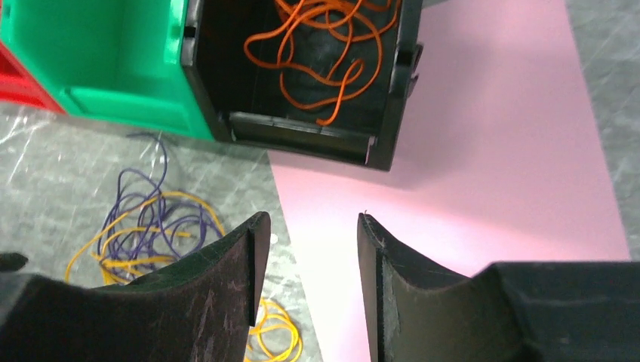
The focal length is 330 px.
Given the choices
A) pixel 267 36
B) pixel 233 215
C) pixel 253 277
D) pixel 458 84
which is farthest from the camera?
pixel 233 215

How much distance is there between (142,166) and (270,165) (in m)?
0.114

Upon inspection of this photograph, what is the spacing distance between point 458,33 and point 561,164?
110 millimetres

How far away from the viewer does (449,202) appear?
228 mm

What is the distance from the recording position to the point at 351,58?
9.17 inches

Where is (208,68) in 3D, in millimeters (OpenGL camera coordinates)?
(-66, 63, -184)

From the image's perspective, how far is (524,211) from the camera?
220 millimetres

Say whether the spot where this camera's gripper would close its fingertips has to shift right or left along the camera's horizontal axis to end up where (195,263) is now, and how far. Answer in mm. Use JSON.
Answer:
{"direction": "left", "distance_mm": 29}

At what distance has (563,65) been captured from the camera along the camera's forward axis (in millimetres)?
210

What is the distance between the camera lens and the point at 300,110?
24.2 centimetres

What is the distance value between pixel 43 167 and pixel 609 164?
17.56 inches

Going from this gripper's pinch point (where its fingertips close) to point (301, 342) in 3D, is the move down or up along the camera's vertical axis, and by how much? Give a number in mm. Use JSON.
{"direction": "down", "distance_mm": 109}

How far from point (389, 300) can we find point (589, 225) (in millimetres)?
211

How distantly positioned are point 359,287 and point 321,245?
0.042 m

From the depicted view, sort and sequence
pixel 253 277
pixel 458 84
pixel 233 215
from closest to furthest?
1. pixel 253 277
2. pixel 458 84
3. pixel 233 215

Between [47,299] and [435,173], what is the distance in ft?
0.728

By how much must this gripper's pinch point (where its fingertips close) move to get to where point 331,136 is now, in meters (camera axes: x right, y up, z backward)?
(0.009, 0.044, -0.044)

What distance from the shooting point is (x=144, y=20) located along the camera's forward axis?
0.260 m

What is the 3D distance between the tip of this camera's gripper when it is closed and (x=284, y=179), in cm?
10.5

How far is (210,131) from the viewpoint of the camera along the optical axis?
21.8cm

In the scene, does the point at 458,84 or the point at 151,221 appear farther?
the point at 151,221

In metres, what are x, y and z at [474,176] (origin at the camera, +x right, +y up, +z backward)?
(0.102, 0.002, -0.224)

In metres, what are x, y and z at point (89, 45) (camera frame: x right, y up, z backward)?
(-0.174, 0.098, -0.238)

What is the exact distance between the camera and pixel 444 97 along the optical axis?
0.738 ft

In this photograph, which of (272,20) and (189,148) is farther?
(189,148)

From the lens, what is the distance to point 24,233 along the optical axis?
30.1 cm

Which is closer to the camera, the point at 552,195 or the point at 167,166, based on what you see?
the point at 552,195
